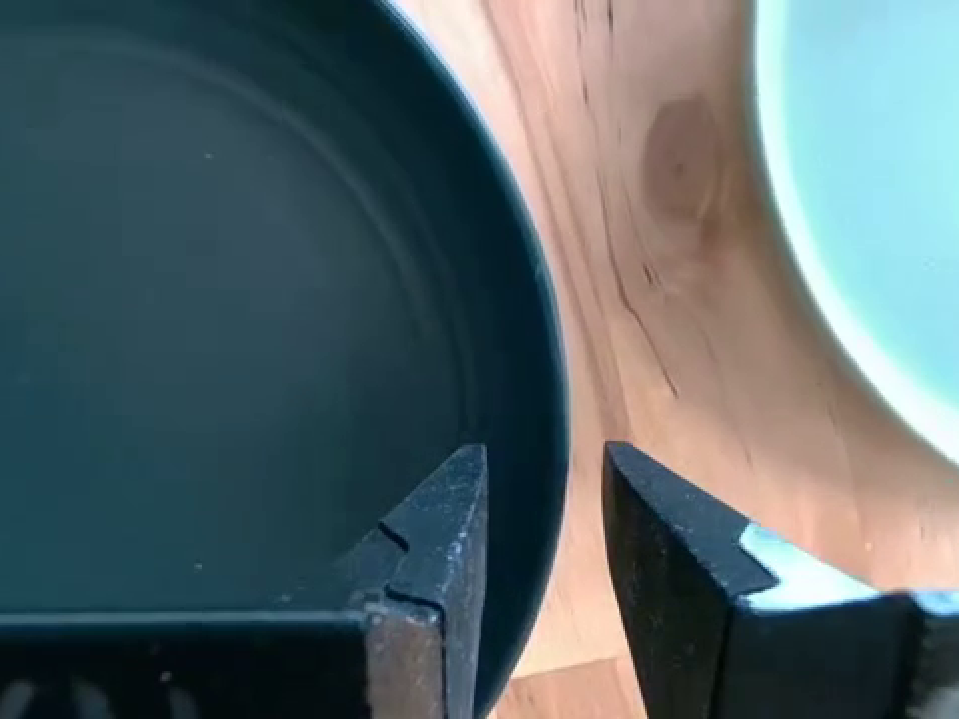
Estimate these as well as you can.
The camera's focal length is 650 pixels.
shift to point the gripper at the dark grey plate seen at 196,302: Left 7.1 centimeters / up 2.0 centimeters
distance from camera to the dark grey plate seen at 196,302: 13.5 centimeters
